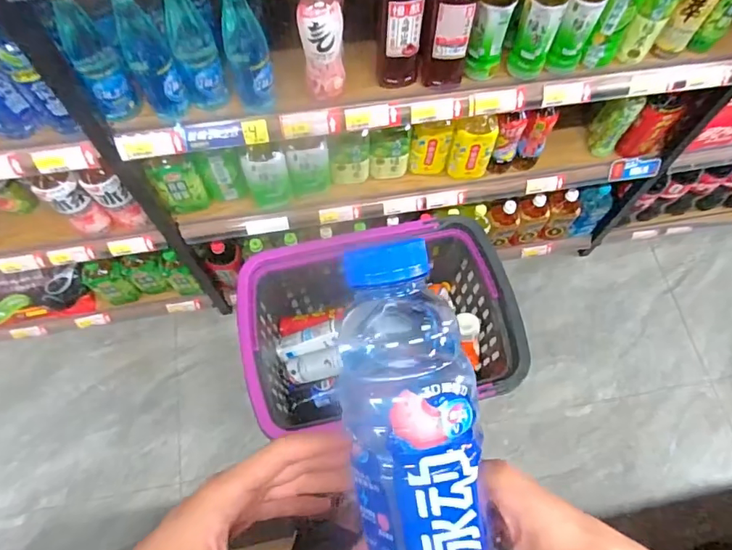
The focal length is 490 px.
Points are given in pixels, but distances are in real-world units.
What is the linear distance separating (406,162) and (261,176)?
32.8cm

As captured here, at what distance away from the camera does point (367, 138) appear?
3.466 feet

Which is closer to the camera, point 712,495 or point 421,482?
point 421,482

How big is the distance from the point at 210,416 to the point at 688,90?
1.465 meters

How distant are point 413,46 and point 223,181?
1.624 feet

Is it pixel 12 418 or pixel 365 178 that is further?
pixel 12 418

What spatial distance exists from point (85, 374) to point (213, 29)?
115.4 cm

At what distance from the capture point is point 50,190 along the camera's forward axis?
0.956m

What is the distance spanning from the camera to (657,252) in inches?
66.58

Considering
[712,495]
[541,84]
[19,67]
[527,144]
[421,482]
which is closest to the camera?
[421,482]

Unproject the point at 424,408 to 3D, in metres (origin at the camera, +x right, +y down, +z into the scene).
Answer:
(0.027, 0.059, 0.217)

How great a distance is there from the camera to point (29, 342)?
146.1 centimetres

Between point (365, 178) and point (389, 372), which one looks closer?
point (389, 372)

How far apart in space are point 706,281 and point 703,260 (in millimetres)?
74

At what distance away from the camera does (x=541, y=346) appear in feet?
5.377

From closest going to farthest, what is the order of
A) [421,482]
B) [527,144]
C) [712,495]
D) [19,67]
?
[421,482] < [19,67] < [527,144] < [712,495]

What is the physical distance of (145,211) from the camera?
3.476 feet

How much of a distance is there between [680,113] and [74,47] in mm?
1156

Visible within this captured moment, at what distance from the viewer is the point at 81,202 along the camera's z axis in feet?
3.302

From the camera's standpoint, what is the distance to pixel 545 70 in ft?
2.956

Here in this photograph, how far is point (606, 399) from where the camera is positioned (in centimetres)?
148.3

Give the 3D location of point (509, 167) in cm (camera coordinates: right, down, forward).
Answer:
(34.7, -25.7, 118.2)

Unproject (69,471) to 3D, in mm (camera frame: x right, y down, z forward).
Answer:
(-835, 556, 1410)
